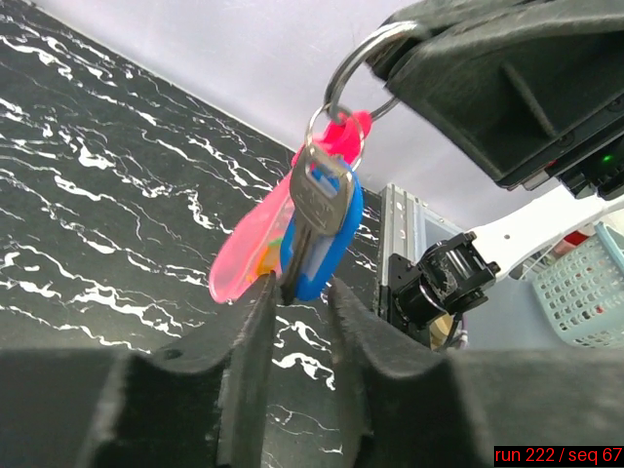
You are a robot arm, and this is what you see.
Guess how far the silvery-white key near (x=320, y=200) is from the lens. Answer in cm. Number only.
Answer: 10.0
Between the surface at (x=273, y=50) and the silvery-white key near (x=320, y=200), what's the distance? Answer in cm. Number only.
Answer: 59.2
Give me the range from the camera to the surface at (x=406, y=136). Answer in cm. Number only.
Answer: 67.8
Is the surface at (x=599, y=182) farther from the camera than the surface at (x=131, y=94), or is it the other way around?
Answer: surface at (x=131, y=94)
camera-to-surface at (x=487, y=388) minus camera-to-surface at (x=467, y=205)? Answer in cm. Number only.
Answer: -73.7
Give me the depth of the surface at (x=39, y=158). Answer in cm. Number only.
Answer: 43.1
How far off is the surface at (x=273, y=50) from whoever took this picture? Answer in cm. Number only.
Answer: 61.3
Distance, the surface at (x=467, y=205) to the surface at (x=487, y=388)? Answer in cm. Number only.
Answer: 80.5
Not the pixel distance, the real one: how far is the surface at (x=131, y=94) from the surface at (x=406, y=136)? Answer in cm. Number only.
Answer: 45.5
